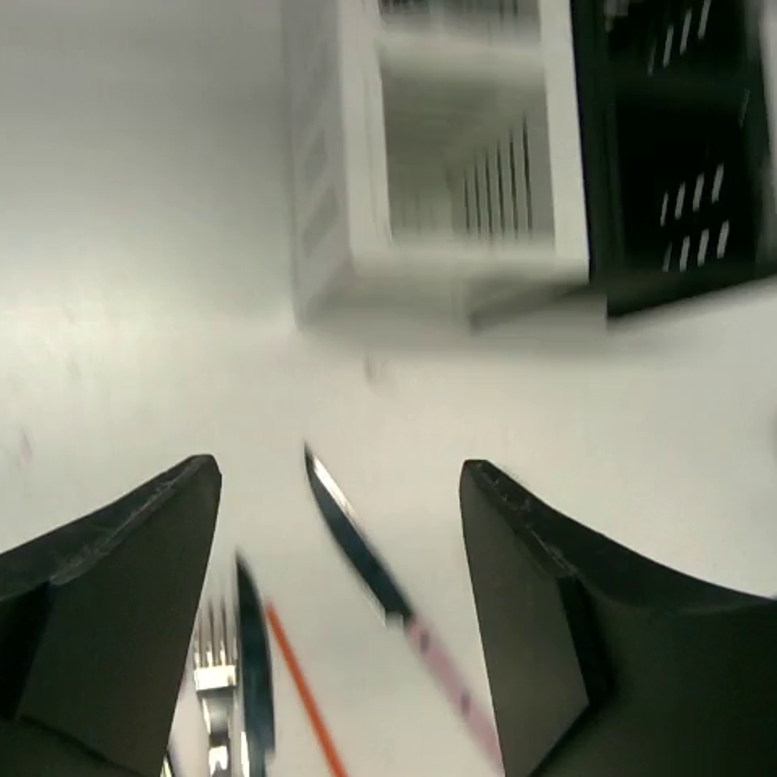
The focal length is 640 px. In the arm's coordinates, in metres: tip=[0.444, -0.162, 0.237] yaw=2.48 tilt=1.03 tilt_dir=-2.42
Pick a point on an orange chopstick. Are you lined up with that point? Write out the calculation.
Orange chopstick: pixel (324, 737)
Going straight down, the gripper lands at: (241, 471)
Gap right in the picture ~ 0.051 m
Gap up in the picture ~ -0.150 m
Picture right, in the arm's axes = (cos(yaw), sin(yaw)) = (cos(2.48), sin(2.48)) = (-0.789, 0.614)
Picture up, in the arm's axes = (-sin(yaw), cos(yaw)) = (-0.614, -0.789)
Move = gap right * picture right + gap up * picture up = 0.051 * (-0.789, 0.614) + (-0.150) * (-0.614, -0.789) = (0.052, 0.150) m
Target = tip + move = (0.444, -0.162) + (0.052, 0.150) = (0.496, -0.012) m
Distance to move = sqrt(0.052**2 + 0.150**2) = 0.159 m
Lined up (within 0.02 m)? 0.159 >= 0.02, so no
